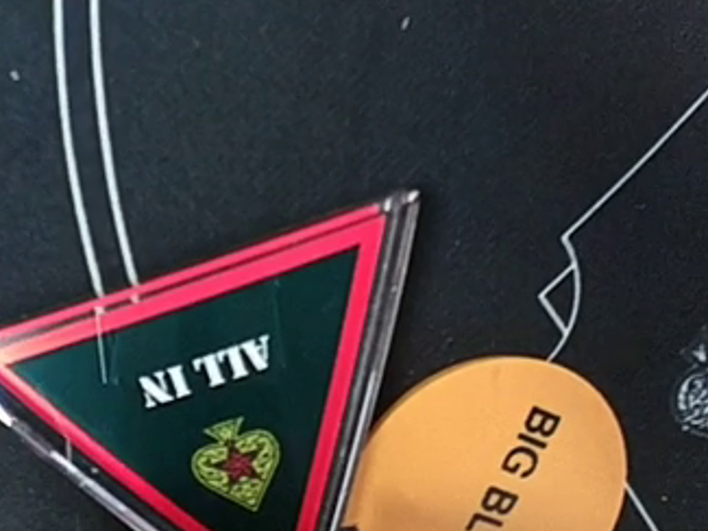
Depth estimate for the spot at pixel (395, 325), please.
4.3 in
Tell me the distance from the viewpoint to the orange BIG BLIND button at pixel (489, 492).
4.5 in
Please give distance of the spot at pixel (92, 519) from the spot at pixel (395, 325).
2.1 in
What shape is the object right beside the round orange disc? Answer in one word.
Triangle
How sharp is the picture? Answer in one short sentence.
The picture is a little soft and grainy, but the large lettering can still be read.
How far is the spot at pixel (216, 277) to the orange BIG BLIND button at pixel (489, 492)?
2.1 in
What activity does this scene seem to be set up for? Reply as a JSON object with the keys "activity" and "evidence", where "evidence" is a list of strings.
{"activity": "poker game", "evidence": ["marker reading ALL IN", "round button with the word BIG on it", "dark surface with printed lines"]}
